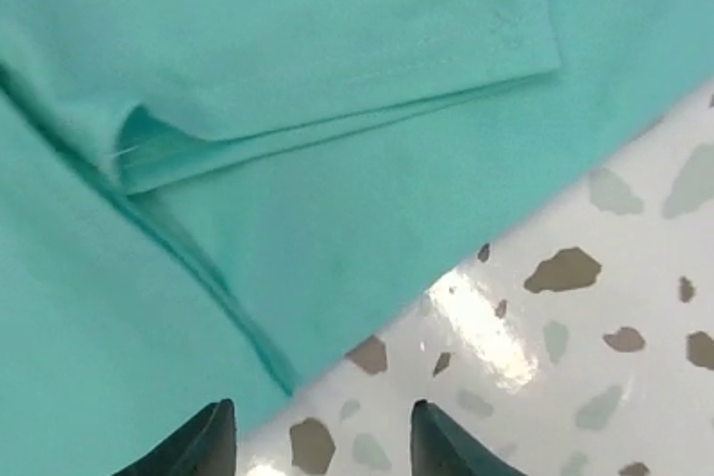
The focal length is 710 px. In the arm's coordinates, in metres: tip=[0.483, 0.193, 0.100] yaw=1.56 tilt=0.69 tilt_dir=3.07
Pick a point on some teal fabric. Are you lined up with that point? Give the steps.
Teal fabric: pixel (101, 161)
Spot straight below the gripper: (309, 340)
Offset right in the picture ≈ -0.063 m
Offset up in the picture ≈ 0.056 m
Picture right, in the arm's axes = (cos(yaw), sin(yaw)) = (cos(1.56), sin(1.56)) = (0.011, 1.000)
Picture up, in the arm's axes = (-sin(yaw), cos(yaw)) = (-1.000, 0.011)
Move = offset right × picture right + offset up × picture up = -0.063 × (0.011, 1.000) + 0.056 × (-1.000, 0.011) = (-0.057, -0.062) m
New position = tip + move = (0.483, 0.193) + (-0.057, -0.062) = (0.426, 0.131) m
Length of the move = √((-0.057)² + (-0.062)²) = 0.084 m
Lined up (within 0.02 m)? 0.084 ≥ 0.02, so no
